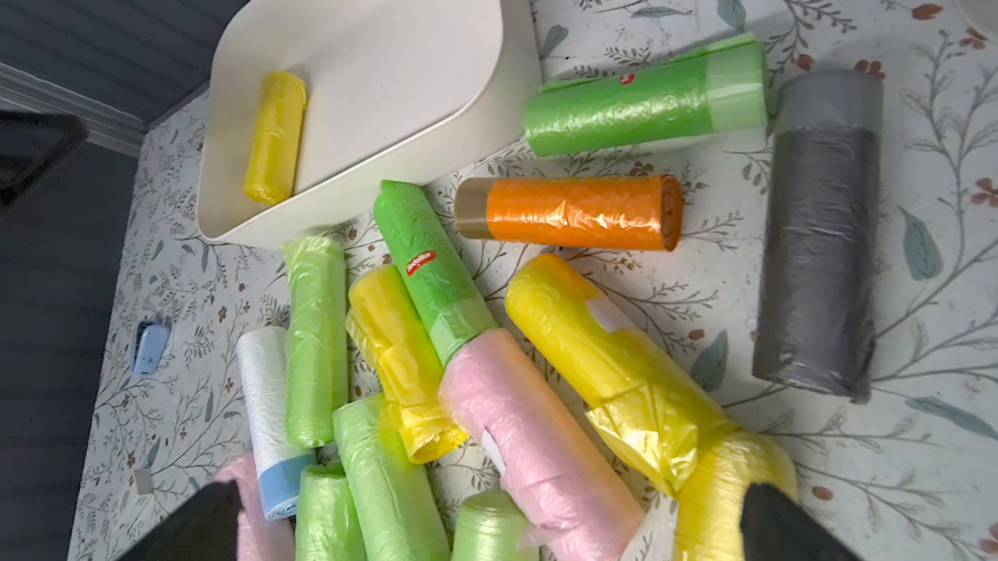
### In the camera's view, which way, left or right, should the grey roll be pushed to move it toward the gripper?
Left.

### When the grey roll is dragged toward the photo's centre, which side of it leads, right or left?
Left.

